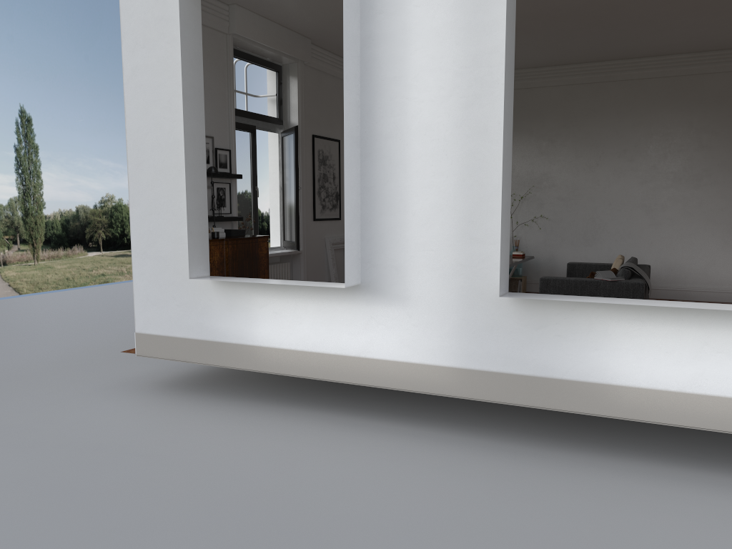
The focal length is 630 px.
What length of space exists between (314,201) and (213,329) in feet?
13.4

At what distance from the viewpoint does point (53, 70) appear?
9.41 meters

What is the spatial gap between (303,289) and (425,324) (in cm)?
120

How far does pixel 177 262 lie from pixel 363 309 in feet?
6.84

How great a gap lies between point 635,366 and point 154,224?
4.63 m

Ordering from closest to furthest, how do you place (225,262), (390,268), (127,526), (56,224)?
(127,526) → (390,268) → (225,262) → (56,224)

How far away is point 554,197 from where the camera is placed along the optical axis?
11322mm

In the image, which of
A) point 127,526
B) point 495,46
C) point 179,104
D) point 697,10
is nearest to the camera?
point 127,526

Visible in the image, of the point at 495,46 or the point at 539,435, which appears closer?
the point at 495,46

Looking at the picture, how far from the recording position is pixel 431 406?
20.4ft

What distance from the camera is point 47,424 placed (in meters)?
5.73

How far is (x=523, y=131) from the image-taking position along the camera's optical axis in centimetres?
1142

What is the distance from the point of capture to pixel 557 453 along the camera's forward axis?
16.5ft

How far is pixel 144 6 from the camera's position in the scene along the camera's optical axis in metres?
6.14

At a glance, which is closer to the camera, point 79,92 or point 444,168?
point 444,168

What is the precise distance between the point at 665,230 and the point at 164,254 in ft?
27.0

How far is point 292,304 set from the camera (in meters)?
5.80

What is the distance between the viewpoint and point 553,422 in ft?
18.8

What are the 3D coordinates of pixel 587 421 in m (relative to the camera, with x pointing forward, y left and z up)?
(5.78, -2.02, -1.21)

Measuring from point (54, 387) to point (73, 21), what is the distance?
5.94m

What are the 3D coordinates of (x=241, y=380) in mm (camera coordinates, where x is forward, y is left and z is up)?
(7167, 1411, -1044)

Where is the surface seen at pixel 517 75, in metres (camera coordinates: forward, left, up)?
(11.32, -2.71, 3.80)

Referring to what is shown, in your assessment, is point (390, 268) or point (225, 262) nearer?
point (390, 268)
